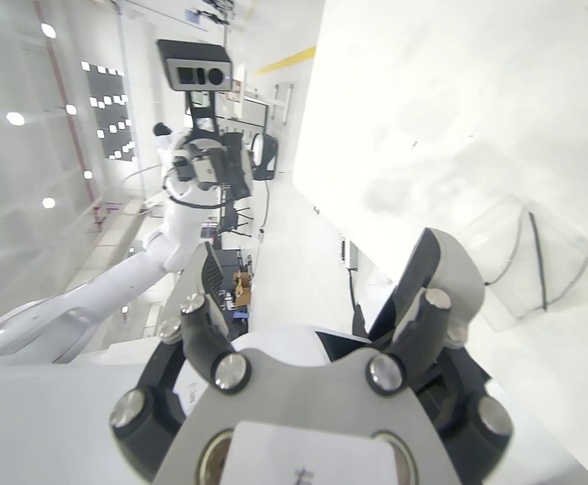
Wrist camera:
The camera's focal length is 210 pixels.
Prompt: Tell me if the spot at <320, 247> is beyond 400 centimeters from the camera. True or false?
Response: false

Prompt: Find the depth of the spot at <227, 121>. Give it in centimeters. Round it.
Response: 326 centimeters

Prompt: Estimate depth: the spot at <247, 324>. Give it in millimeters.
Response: 5106 millimeters

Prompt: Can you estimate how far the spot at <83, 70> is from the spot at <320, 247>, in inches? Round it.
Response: 301 inches

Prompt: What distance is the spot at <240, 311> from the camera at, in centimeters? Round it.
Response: 506 centimeters

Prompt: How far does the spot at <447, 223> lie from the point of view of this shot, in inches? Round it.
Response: 10 inches

